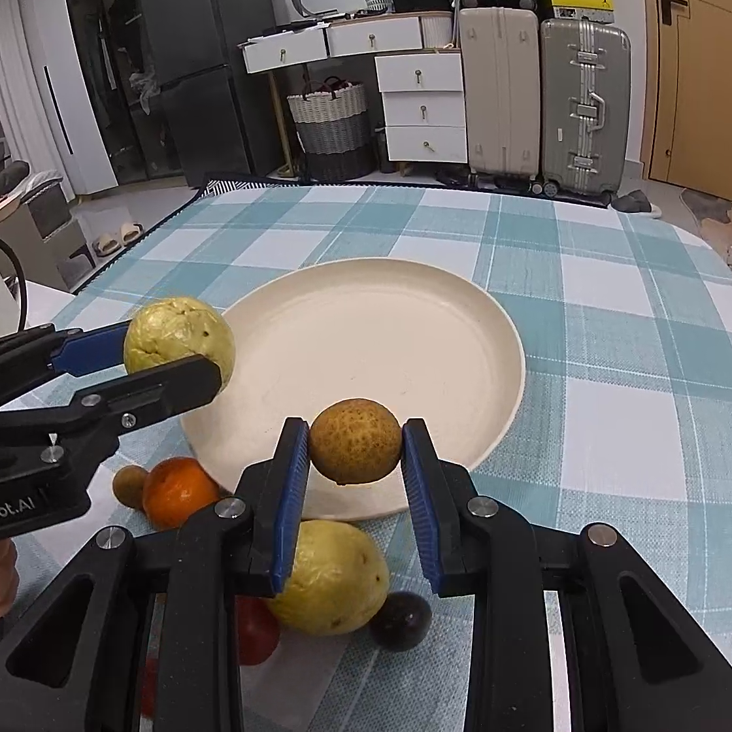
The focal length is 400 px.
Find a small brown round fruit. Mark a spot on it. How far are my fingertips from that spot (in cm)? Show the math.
Where the fingertips would meet: at (357, 444), depth ≈ 12.9 cm
Small brown round fruit: at (354, 441), depth ≈ 11.0 cm
Ahead = object depth - fingertip depth = 11.0 - 12.9 = -1.9 cm
Right of the fingertips ≈ -0.1 cm
Down from the fingertips ≈ -0.6 cm
Distance = √(ahead² + right² + down²) = √((-1.9)² + (-0.1)² + (-0.6)²) = 2.0 cm
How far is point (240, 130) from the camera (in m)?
1.815
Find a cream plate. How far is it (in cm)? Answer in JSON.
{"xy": [405, 334], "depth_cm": 26.8}
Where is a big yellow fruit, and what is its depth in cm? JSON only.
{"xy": [336, 589], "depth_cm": 11.6}
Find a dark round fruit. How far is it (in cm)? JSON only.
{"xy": [401, 621], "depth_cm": 12.3}
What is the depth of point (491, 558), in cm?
6.2
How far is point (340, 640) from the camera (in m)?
0.136
